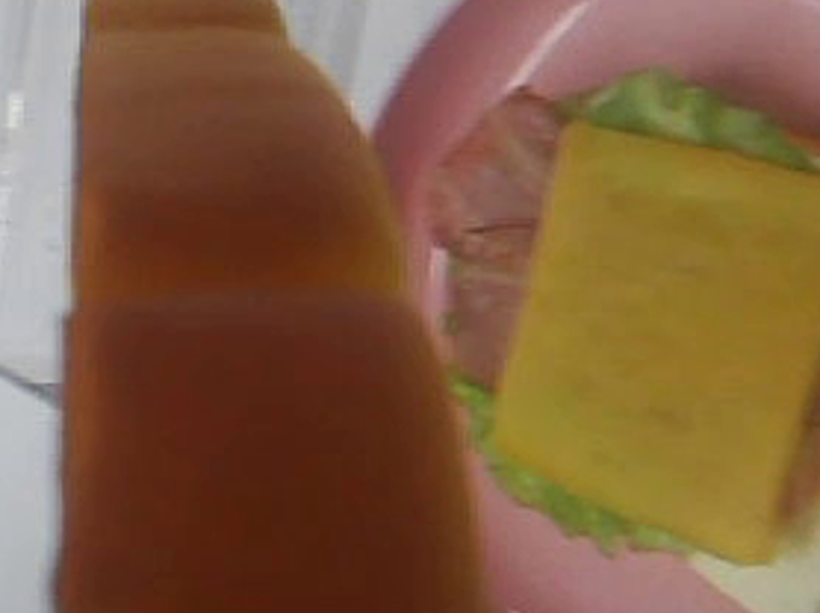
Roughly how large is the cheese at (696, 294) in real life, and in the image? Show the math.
True size ≈ 8.5 cm
Endpoints: (641, 518), (732, 155)
Apparent size = √((732 - 641)² + (518 - 155)²) = 374 px
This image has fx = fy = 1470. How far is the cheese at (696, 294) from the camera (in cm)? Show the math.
Distance = focal length · true size / apparent size = 1470 · 8.5 / 374 = 33.4 cm
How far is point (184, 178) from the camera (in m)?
0.085
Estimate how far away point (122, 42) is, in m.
0.118
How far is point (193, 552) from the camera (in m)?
0.065
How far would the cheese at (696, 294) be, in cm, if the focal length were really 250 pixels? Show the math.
Distance = focal length · true size / apparent size = 250 · 8.5 / 374 = 5.7 cm
